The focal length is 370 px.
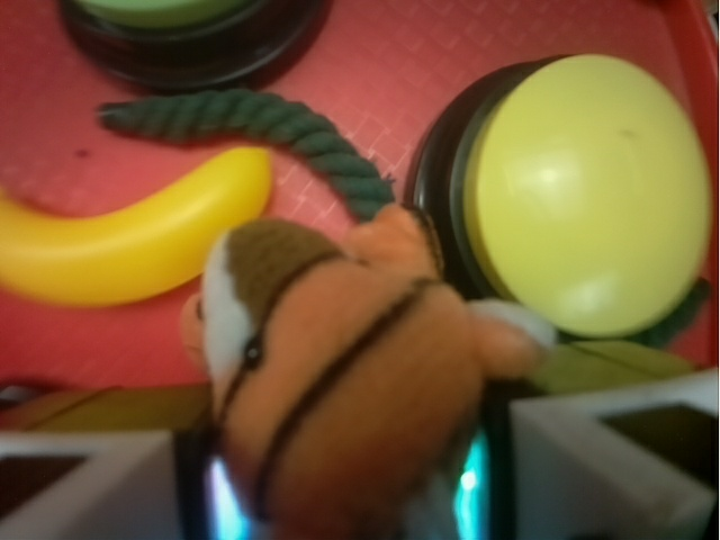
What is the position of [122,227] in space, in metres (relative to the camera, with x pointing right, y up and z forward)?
(-0.055, 0.012, 0.090)

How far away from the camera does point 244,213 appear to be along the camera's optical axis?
9.7 cm

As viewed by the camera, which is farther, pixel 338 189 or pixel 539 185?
pixel 338 189

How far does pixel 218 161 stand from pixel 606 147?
9.4 cm

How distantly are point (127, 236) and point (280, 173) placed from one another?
0.151 ft

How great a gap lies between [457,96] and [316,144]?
44 millimetres

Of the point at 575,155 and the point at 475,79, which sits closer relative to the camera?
the point at 575,155

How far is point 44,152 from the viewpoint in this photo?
0.109m

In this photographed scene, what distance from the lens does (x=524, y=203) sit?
8.4 centimetres

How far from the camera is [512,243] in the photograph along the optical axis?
3.37 inches

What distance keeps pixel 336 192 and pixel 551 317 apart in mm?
68

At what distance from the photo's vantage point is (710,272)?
0.424 ft

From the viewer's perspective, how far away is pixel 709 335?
0.131 metres

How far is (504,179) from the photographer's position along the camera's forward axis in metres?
0.084

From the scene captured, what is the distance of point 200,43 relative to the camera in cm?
8.9

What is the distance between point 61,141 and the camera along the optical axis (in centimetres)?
10.9

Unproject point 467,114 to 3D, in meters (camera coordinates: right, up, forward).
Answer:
(0.033, 0.042, 0.095)

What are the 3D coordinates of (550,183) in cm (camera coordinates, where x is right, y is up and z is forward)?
(4.8, 2.1, 8.3)

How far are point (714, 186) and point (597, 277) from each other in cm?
9.4

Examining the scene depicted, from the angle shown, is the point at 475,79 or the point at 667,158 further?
the point at 475,79

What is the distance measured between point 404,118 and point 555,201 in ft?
0.172
